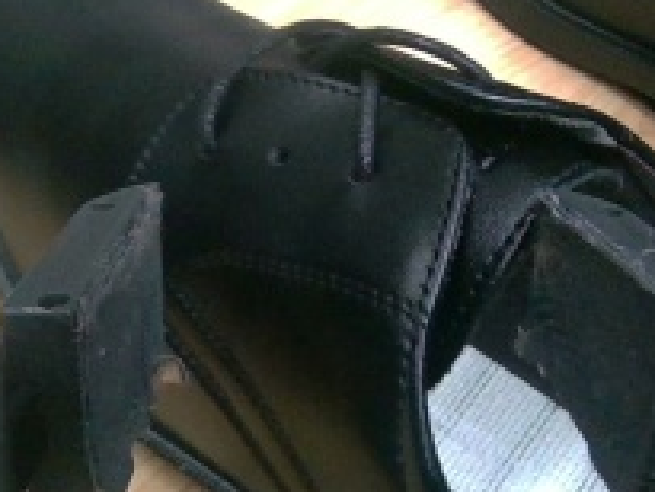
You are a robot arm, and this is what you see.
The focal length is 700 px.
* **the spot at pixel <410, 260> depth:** 96 millimeters
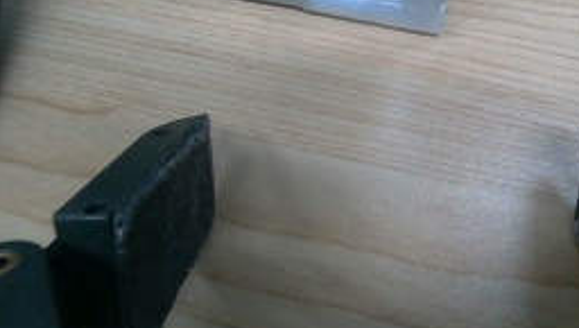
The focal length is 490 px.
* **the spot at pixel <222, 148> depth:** 117 millimeters
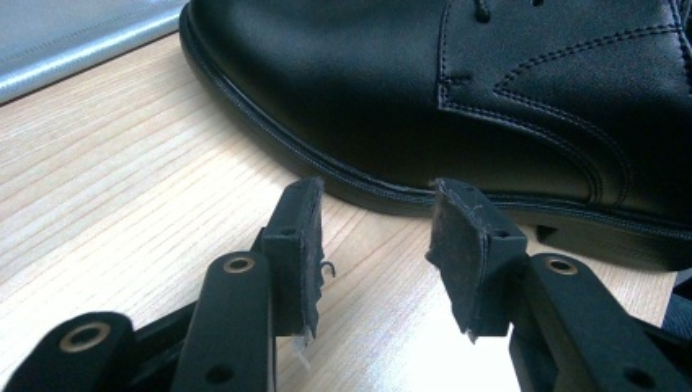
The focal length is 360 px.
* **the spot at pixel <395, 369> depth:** 135 millimeters
